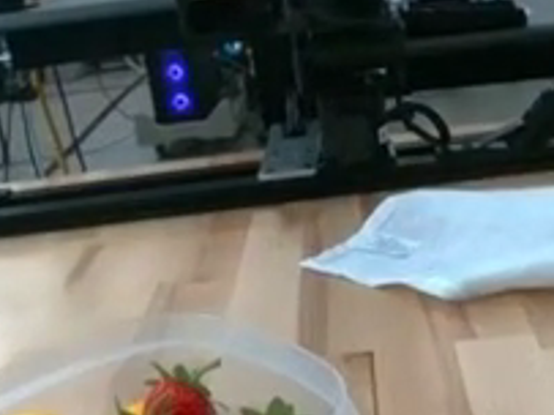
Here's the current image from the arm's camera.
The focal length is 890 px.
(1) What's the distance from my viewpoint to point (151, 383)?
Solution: The depth is 0.428 meters.
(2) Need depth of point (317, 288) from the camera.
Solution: 0.579 meters, roughly.
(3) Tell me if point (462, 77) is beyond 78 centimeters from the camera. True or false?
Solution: true
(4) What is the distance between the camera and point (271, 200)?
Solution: 0.750 meters.
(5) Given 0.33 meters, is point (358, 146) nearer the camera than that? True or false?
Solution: false
